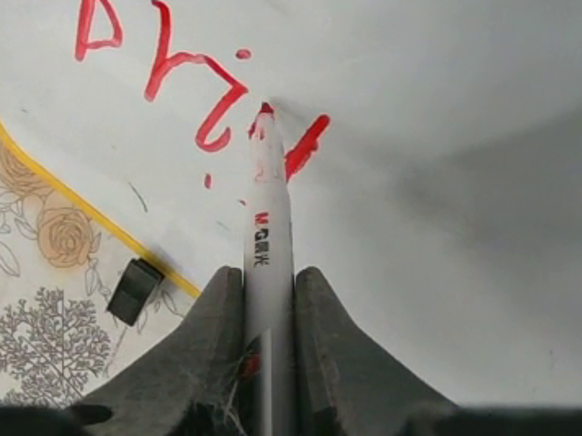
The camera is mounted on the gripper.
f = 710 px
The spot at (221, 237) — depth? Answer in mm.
243

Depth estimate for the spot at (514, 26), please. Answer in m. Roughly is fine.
0.14

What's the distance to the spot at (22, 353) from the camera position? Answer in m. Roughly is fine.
0.31

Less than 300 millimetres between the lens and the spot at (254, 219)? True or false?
True

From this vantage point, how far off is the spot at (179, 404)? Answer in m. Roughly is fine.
0.08

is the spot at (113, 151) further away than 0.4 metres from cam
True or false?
False

